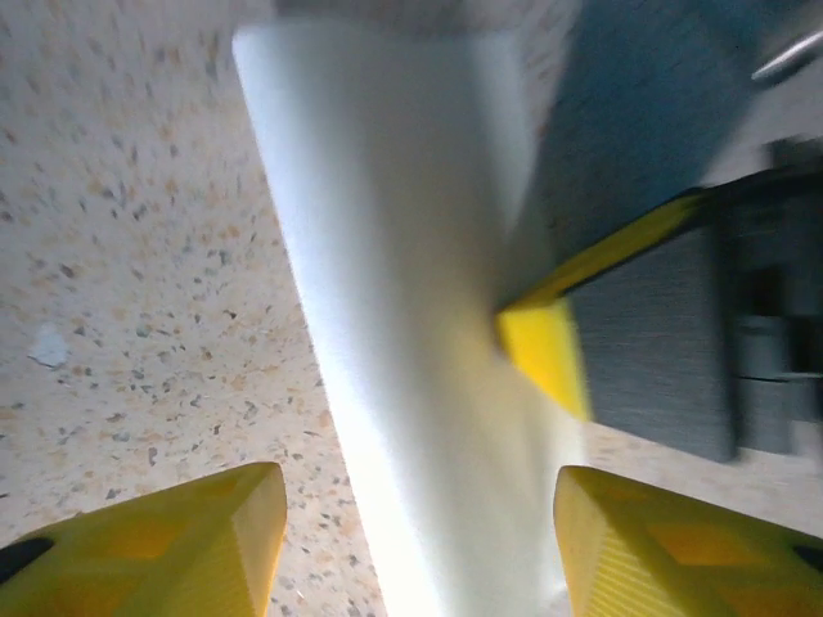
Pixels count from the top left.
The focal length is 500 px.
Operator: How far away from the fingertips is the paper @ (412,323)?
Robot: 6.3 centimeters
